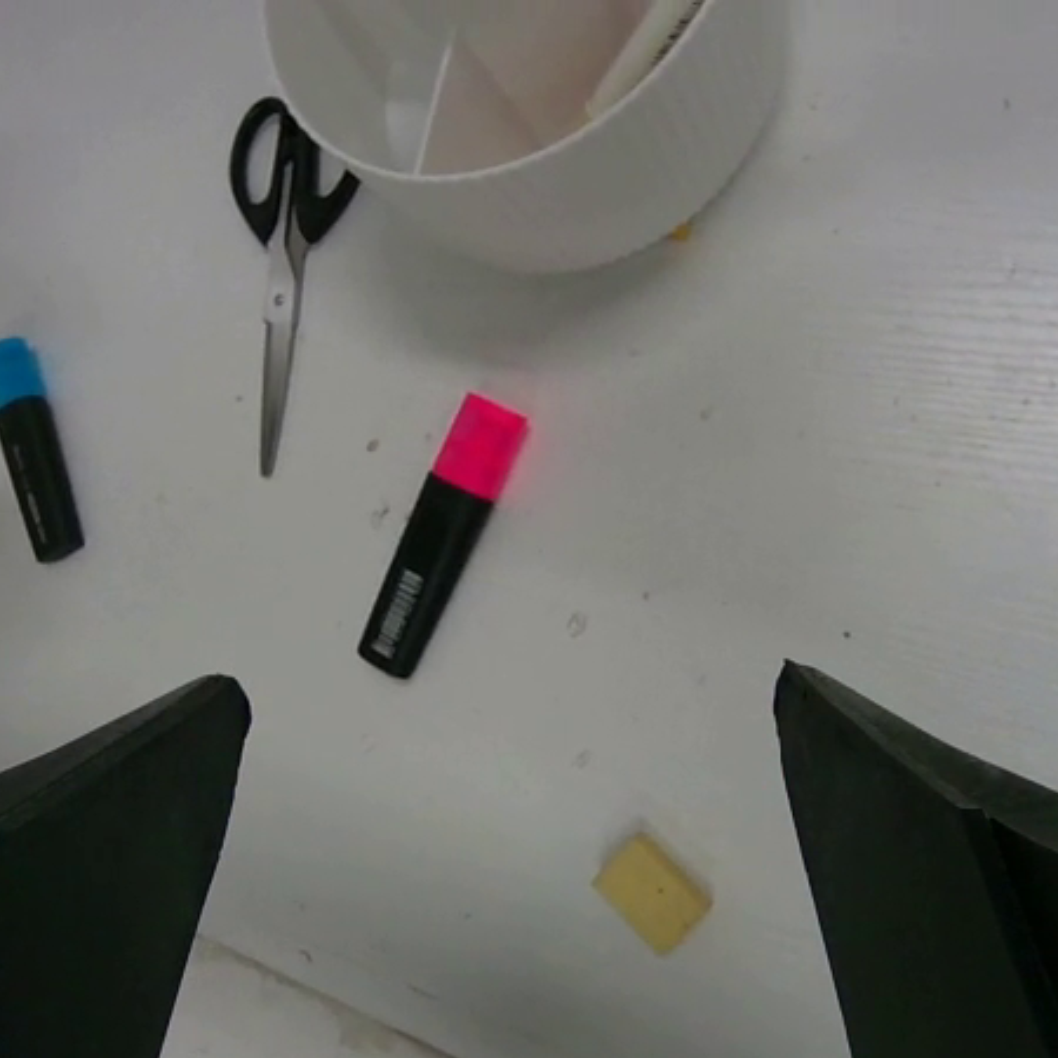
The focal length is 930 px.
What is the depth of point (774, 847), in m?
0.291
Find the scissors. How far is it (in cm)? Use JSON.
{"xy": [309, 212], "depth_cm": 37.1}
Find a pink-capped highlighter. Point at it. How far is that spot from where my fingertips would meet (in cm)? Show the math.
Where the fingertips would meet: pixel (507, 691), depth ≈ 14.9 cm
Pink-capped highlighter: pixel (466, 483), depth ≈ 32.5 cm
Forward = object depth - fingertip depth = 32.5 - 14.9 = 17.6 cm
Right of the fingertips ≈ -2.0 cm
Down from the fingertips ≈ -5.0 cm
Total distance = sqrt(forward^2 + right^2 + down^2) = sqrt(17.6^2 + (-2.0)^2 + (-5.0)^2) = 18.4 cm
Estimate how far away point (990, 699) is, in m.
0.272
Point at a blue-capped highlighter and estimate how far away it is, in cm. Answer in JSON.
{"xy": [10, 365], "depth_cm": 41.8}
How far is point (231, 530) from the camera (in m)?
0.381
